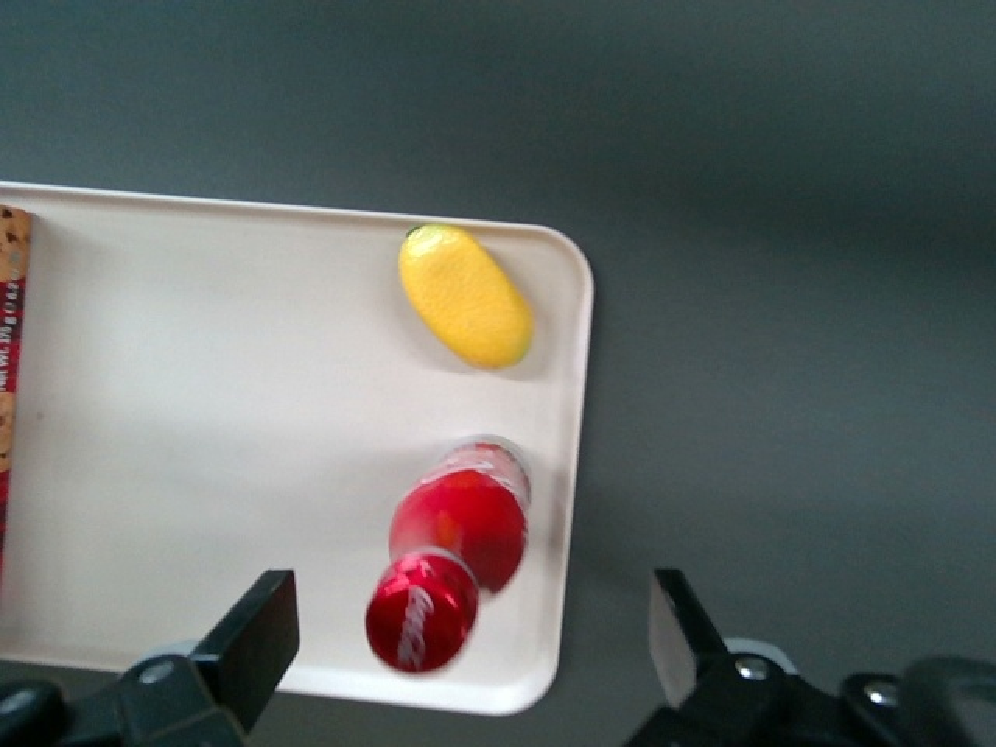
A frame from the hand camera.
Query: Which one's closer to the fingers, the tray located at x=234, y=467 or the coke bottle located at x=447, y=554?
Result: The coke bottle
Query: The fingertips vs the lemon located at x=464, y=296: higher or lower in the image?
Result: Lower
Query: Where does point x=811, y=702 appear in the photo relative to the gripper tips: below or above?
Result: Below
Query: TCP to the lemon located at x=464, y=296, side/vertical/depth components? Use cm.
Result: Left: 1 cm, up: 7 cm, forward: 15 cm
